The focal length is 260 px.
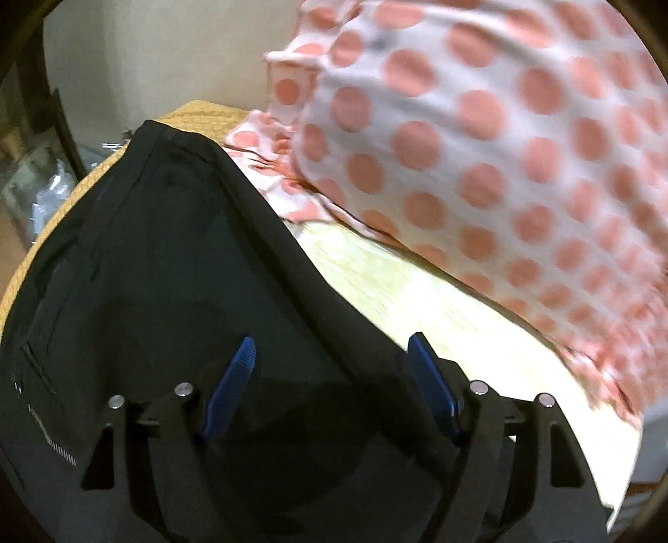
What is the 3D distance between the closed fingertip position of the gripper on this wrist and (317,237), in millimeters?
78

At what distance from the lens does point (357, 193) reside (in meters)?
0.16

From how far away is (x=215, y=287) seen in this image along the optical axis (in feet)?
0.43

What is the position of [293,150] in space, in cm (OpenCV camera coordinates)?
(-2.9, -9.4, 17.5)

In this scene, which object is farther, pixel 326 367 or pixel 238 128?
pixel 238 128

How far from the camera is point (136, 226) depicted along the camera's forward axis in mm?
130

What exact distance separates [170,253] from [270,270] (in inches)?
2.45

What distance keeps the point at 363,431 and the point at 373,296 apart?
85mm

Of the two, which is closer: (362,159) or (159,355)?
(159,355)

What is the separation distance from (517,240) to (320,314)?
128mm

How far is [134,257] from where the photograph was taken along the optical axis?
122mm

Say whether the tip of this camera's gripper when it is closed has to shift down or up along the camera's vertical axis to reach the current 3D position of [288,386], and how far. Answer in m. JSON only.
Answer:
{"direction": "down", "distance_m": 0.022}

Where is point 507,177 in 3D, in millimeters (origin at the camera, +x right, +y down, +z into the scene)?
(94, -53, 108)

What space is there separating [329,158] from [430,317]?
12.7 cm

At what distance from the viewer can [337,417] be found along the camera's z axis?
0.12 metres

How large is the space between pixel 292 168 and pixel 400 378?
0.16 meters

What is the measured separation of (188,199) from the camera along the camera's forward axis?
0.15 metres

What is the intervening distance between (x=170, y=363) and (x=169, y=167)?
14.2 cm

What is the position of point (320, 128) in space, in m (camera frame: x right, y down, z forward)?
(-0.008, -0.092, 0.142)

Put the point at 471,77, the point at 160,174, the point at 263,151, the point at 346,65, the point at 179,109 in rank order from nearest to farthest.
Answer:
the point at 471,77 → the point at 346,65 → the point at 160,174 → the point at 263,151 → the point at 179,109

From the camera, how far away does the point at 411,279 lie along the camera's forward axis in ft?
0.59

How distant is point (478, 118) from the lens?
0.10 metres

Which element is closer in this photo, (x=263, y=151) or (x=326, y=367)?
(x=326, y=367)

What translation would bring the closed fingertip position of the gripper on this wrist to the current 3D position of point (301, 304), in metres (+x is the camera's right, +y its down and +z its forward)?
(-0.016, -0.019, 0.007)

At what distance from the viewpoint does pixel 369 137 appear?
12.8cm

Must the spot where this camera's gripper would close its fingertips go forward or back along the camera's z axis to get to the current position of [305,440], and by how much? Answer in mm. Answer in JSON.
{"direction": "back", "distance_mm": 21}

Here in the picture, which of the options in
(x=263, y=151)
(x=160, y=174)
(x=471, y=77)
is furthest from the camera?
(x=263, y=151)
